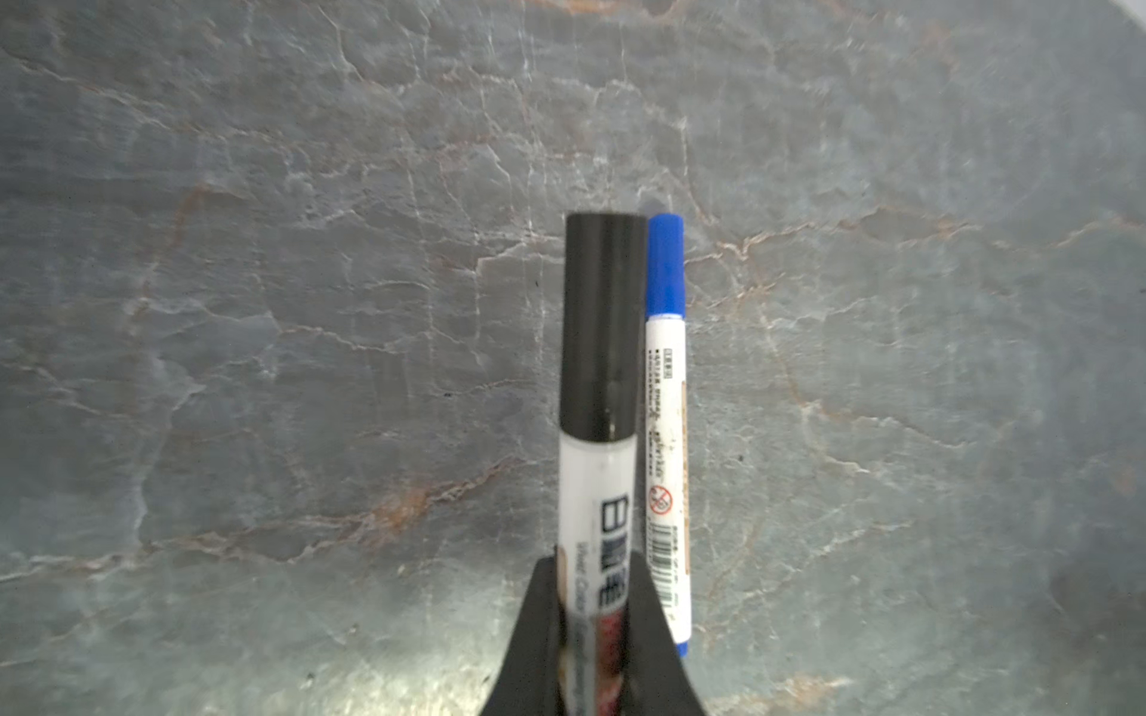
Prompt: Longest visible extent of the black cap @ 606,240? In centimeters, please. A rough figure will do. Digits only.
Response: 3

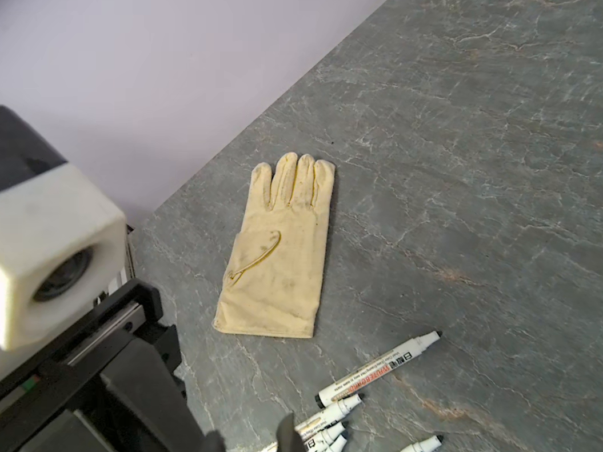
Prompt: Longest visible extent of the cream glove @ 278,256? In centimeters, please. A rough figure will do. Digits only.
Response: 23

